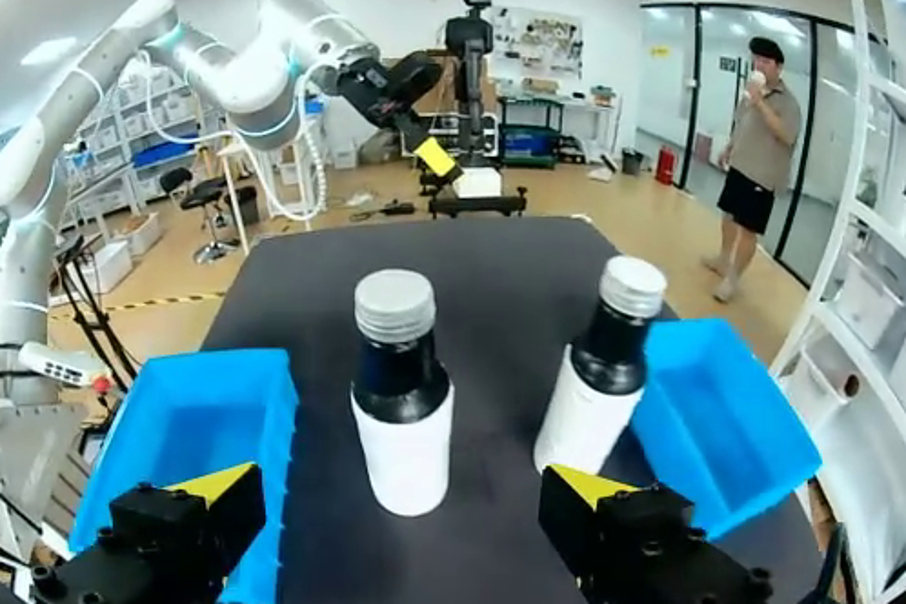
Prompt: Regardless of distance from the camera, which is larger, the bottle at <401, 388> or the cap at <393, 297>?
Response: bottle

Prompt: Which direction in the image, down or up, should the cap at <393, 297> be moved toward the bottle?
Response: down

